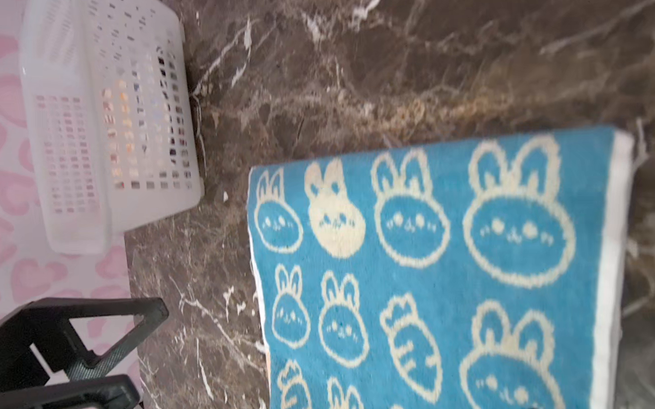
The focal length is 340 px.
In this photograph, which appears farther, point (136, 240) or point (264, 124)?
point (136, 240)

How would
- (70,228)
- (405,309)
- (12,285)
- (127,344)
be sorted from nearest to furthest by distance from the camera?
(405,309) → (127,344) → (70,228) → (12,285)

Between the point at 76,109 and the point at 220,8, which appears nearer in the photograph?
the point at 220,8

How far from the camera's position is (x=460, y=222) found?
173 millimetres

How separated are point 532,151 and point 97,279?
75.5 cm

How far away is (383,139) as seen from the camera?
218 millimetres

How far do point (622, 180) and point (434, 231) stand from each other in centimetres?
8.7

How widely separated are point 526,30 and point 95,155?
30.8 cm

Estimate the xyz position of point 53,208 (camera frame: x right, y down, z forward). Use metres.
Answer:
(-0.405, 0.009, 0.536)

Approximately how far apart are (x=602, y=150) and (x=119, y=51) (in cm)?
36.4

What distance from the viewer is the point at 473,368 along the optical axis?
0.17 metres

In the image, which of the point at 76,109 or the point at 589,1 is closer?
the point at 589,1

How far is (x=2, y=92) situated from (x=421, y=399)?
0.73 metres

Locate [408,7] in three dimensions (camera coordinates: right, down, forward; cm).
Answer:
(4.7, -10.3, 19.9)

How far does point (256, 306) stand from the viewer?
33.8 centimetres

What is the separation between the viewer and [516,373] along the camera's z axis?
0.16m

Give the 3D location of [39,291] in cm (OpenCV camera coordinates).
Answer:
(-49.3, 14.4, 60.8)

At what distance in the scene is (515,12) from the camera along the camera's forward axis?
15.9 cm

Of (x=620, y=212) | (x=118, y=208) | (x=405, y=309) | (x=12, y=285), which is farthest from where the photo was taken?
(x=12, y=285)

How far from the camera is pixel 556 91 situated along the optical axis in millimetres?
149

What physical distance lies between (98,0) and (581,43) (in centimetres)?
35.5

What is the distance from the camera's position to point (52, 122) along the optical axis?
54.7 cm

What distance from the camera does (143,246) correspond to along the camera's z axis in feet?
1.84
